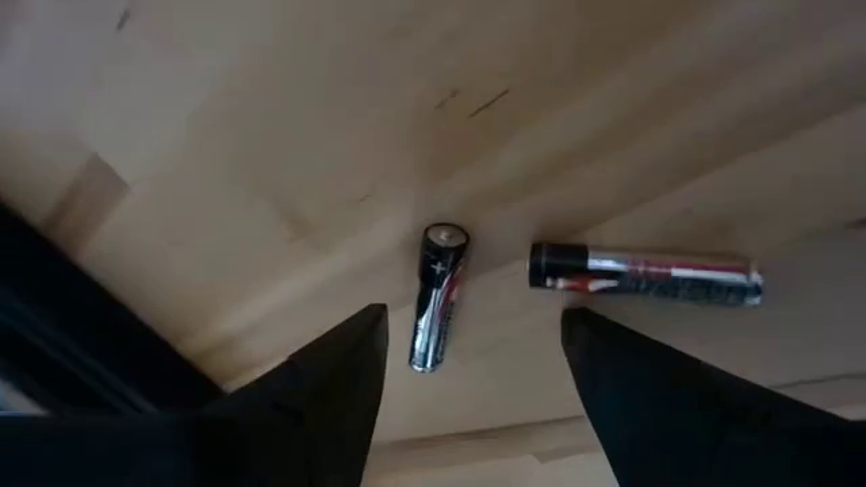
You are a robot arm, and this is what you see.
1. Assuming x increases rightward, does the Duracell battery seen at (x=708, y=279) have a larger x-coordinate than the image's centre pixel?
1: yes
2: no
1
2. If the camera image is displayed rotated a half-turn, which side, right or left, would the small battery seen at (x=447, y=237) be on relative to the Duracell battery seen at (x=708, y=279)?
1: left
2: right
2
